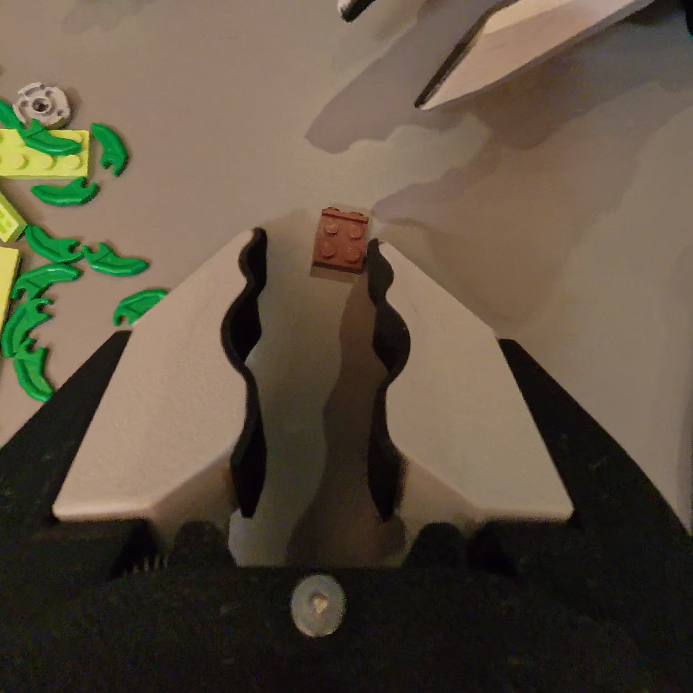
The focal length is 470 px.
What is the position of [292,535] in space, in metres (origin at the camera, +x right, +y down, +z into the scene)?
(-0.017, 0.053, 0.143)

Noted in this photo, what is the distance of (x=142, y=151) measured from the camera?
0.477 feet

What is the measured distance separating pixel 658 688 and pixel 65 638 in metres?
0.058

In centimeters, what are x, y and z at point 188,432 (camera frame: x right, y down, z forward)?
(-2.5, 1.3, 7.5)

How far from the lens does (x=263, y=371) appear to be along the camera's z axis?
146mm

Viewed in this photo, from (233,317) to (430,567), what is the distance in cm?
6.0

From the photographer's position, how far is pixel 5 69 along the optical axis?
0.456 ft

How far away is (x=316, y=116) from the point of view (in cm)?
15.9

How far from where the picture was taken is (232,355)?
0.292 feet

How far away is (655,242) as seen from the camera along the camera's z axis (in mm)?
179

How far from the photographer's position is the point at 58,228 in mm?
138

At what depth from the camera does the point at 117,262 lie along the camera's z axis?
137 millimetres

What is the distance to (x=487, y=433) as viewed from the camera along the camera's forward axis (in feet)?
0.255

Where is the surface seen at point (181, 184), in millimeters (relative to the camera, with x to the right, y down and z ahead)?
(-56, -55, 147)
